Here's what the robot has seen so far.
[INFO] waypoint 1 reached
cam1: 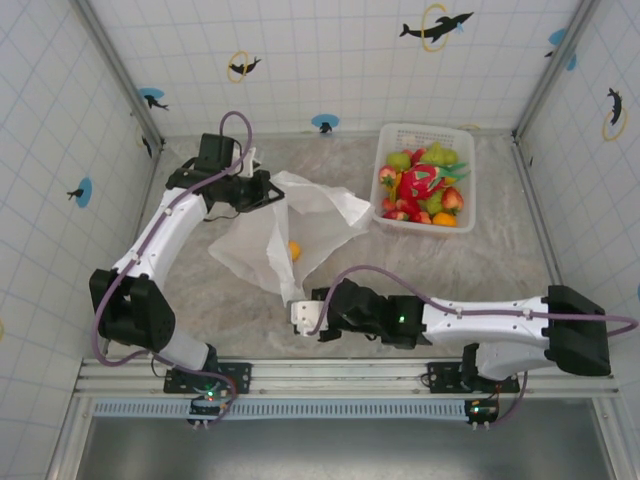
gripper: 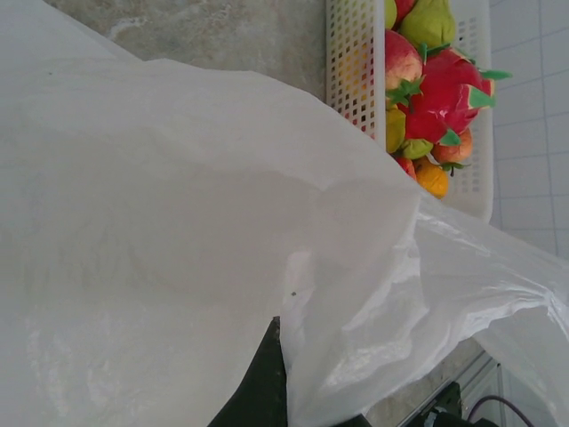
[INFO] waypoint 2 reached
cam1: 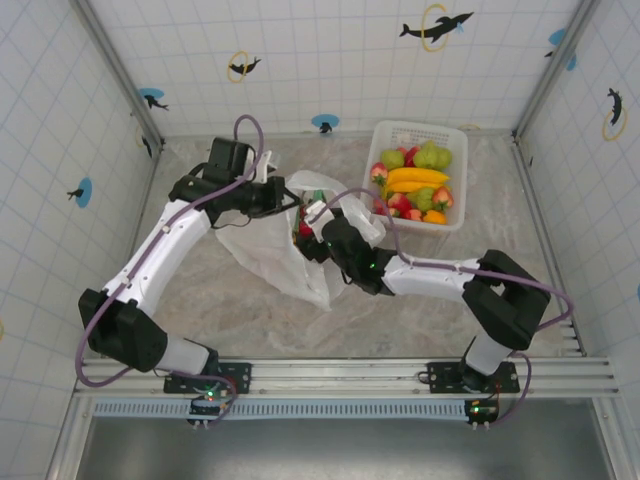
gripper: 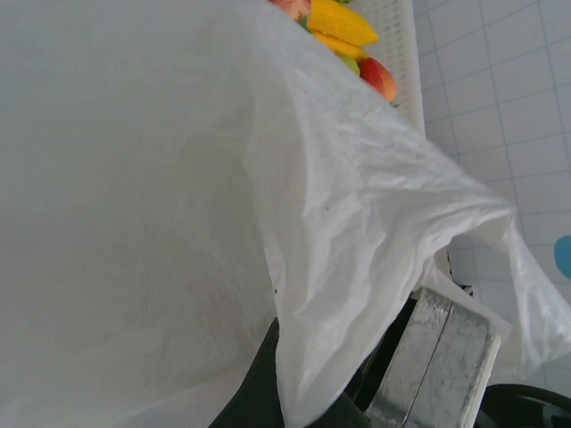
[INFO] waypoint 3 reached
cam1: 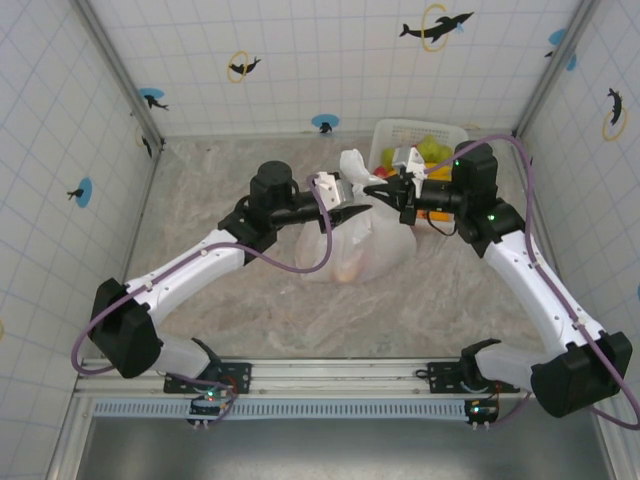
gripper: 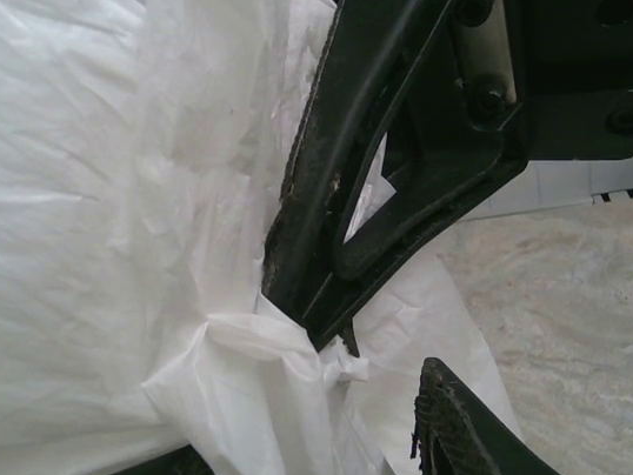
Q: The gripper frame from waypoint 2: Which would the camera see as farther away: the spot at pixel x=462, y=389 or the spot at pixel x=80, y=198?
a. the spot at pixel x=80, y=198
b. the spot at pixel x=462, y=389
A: a
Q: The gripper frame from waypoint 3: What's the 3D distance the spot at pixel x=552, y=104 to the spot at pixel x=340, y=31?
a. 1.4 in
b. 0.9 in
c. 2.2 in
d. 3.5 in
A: c
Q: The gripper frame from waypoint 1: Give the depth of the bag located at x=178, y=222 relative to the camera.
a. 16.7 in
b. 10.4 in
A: b
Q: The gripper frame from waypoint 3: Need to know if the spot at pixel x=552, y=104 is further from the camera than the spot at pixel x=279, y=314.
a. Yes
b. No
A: a
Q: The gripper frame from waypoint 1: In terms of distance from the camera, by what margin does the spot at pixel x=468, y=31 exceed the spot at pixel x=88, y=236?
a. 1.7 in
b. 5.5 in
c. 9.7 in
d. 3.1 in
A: c
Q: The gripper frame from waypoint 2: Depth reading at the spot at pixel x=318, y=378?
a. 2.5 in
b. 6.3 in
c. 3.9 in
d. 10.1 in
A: a
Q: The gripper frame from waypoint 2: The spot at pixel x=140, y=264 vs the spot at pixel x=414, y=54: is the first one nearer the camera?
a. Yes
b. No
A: a
